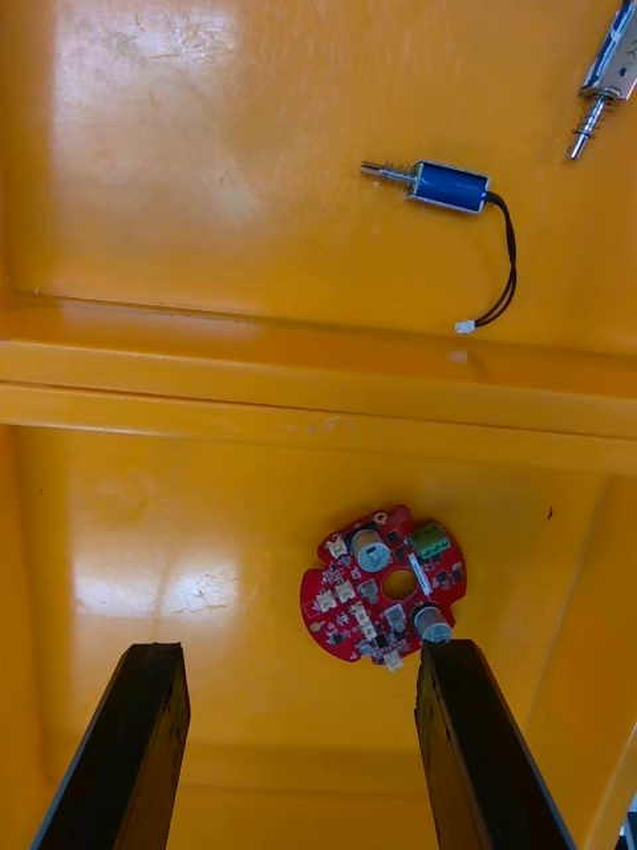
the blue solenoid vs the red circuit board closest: the blue solenoid
